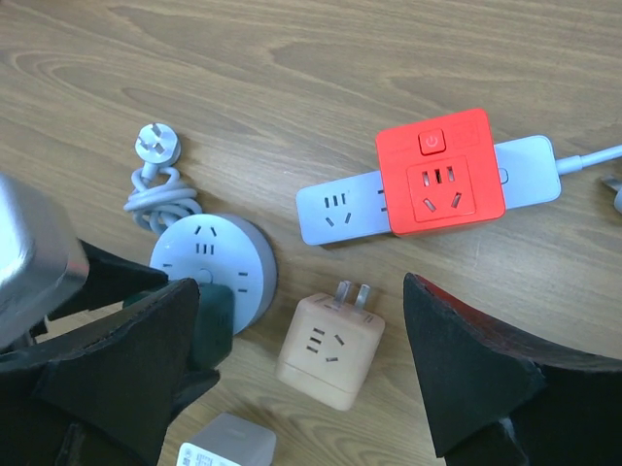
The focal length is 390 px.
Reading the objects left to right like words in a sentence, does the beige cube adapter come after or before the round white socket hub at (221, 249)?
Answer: after
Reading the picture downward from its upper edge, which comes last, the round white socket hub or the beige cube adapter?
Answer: the beige cube adapter
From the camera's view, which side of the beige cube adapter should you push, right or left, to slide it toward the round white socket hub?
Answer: right
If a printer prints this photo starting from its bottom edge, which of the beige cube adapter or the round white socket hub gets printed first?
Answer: the beige cube adapter
